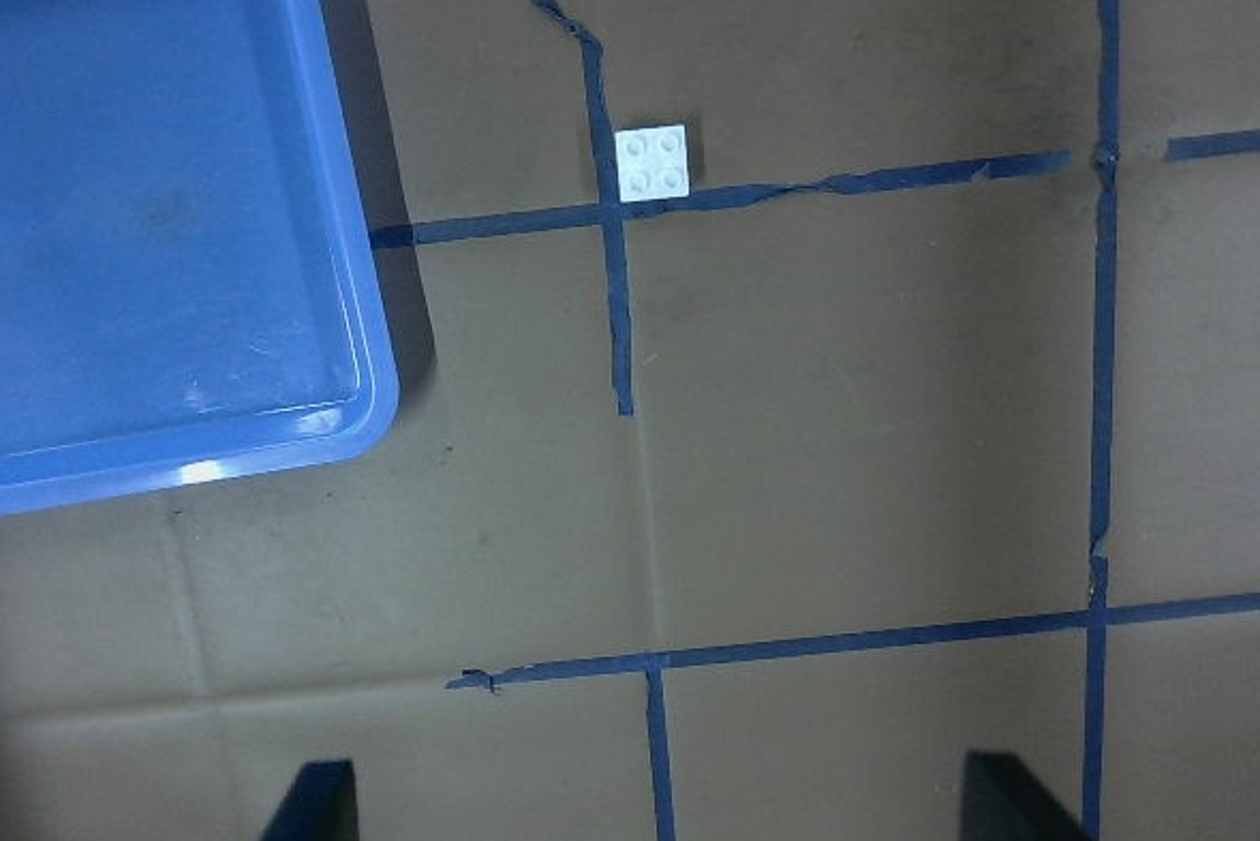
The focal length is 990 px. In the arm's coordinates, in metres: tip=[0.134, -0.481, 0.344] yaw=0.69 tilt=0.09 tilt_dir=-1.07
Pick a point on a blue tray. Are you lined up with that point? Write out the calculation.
Blue tray: at (135, 300)
Where the gripper would land: (617, 408)
Error right in the picture ≈ -0.238 m
Error up in the picture ≈ 0.058 m
Picture right, in the arm's axes = (cos(yaw), sin(yaw)) = (cos(0.69), sin(0.69)) = (0.771, 0.637)
Picture up, in the arm's axes = (-sin(yaw), cos(yaw)) = (-0.637, 0.771)
Move = error right × picture right + error up × picture up = -0.238 × (0.771, 0.637) + 0.058 × (-0.637, 0.771) = (-0.220, -0.107) m
Target = tip + move = (0.134, -0.481) + (-0.220, -0.107) = (-0.086, -0.588) m
Length of the move = √((-0.220)² + (-0.107)²) = 0.245 m
Lined up (within 0.02 m)? 0.245 ≥ 0.02, so no
